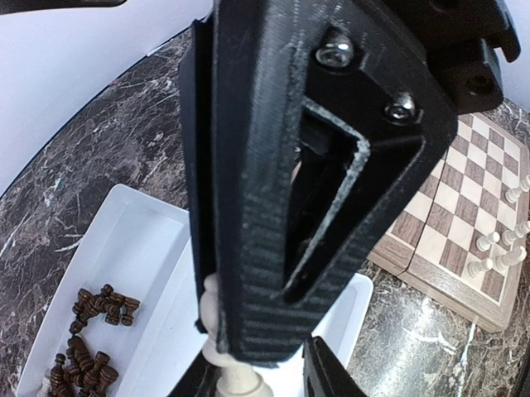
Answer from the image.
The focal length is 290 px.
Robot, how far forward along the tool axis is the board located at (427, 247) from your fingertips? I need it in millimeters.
137 millimeters
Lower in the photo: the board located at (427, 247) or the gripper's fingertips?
The gripper's fingertips
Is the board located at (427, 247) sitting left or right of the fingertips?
Right
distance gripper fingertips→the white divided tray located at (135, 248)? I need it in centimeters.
22.1 centimeters
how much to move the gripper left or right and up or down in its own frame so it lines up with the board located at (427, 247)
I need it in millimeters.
Right: 160 millimeters, down: 52 millimeters
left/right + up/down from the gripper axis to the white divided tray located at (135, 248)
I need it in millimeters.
Left: 130 millimeters, down: 69 millimeters
